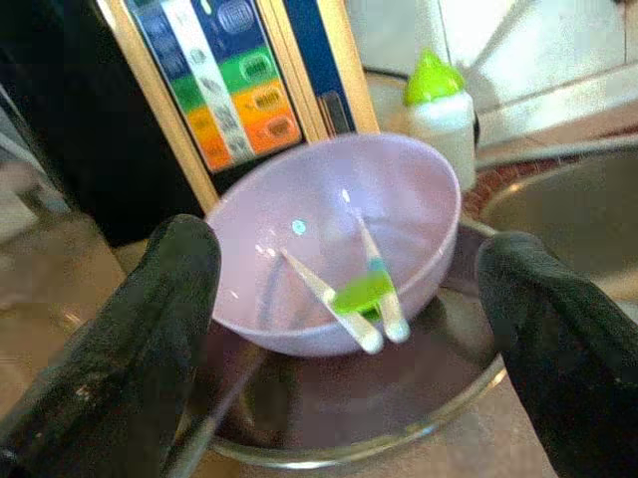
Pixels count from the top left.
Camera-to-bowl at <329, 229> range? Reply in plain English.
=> In this image, the depth of the bowl at <329, 229> is roughly 25.2 cm.
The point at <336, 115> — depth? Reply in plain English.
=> Measured from the camera, the point at <336, 115> is 26.0 cm away.
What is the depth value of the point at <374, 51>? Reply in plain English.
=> The depth of the point at <374, 51> is 39.5 cm.
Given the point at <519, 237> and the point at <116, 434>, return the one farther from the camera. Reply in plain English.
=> In this photo, of the point at <519, 237> and the point at <116, 434>, the more distant one is the point at <519, 237>.
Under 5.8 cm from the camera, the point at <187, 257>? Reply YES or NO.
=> NO.
